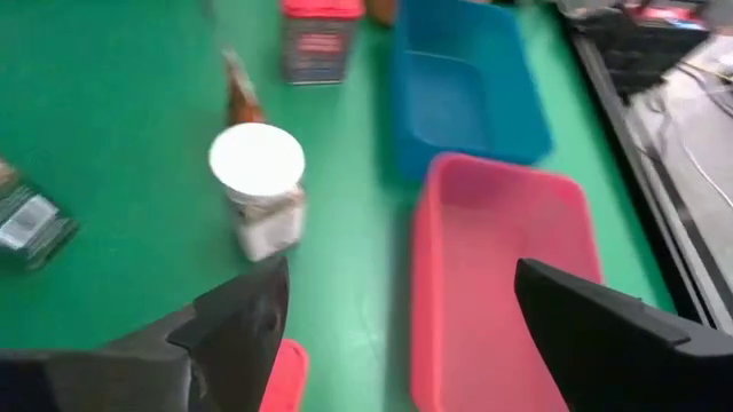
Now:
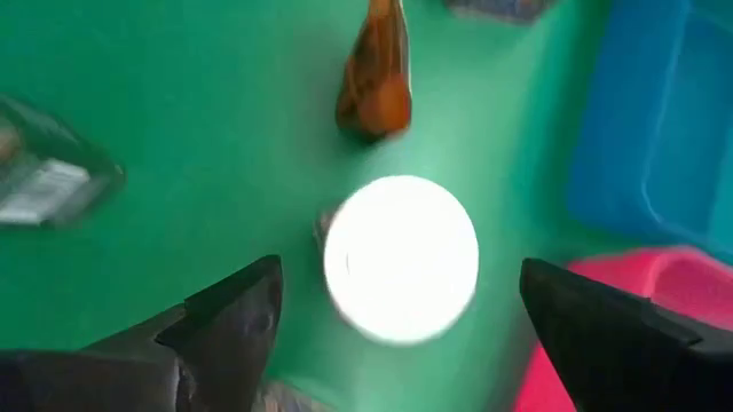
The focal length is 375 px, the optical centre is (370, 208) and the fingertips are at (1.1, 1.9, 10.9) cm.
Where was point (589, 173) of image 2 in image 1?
[398, 143]
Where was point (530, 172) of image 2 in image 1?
[372, 161]
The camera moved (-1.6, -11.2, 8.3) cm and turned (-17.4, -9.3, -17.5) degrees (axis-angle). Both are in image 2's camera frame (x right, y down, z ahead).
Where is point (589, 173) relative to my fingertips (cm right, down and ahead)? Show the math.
Same point in image 1: (398, 143)
Lens distortion: small
Corrected for the turn = (398, 143) rotated by (17.4, 9.3, 17.5) degrees = (506, 36)
Parallax in y = 36 - 173 = -137 px
Pixels from centre = 36 - 208 = -172 px
Depth = (focal length × move down - pixels from centre × move ahead) / parallax = (375 × (-11.2) - (-172) × 8.3) / (-137) = (-4200 - (-1427.6)) / (-137) = -2772.4 / (-137) = 20.2 cm
Right of the camera = (x - centre x) × depth / focal length = (589 - 370) × 20.2 / 375 = 11.8 cm
Down from the camera = (y - centre y) × depth / focal length = (173 - 208) × 20.2 / 375 = -1.9 cm
From the fingertips = (right, down, depth) - fingertips = (11.8, -1.9, 20.2) - (1.1, 1.9, 10.9) = (10.7, -3.8, 9.3) cm
Would the fingertips close on that exact spot? no
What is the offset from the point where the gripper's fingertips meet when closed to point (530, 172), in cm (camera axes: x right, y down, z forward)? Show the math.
Same point in image 1: (372, 161)
Lens distortion: small
Corrected for the turn = (372, 161) rotated by (17.4, 9.3, 17.5) degrees = (470, 50)
Parallax in y = 50 - 172 = -122 px
Pixels from centre = 50 - 208 = -158 px
Depth = (focal length × move down - pixels from centre × move ahead) / parallax = (375 × (-11.2) - (-158) × 8.3) / (-122) = (-4200 - (-1311.4)) / (-122) = -2888.6 / (-122) = 23.7 cm
Right of the camera = (x - centre x) × depth / focal length = (530 - 370) × 23.7 / 375 = 10.1 cm
Down from the camera = (y - centre y) × depth / focal length = (172 - 208) × 23.7 / 375 = -2.3 cm
From the fingertips = (right, down, depth) - fingertips = (10.1, -2.3, 23.7) - (1.1, 1.9, 10.9) = (9.0, -4.2, 12.8) cm
Would the fingertips close on that exact spot? no
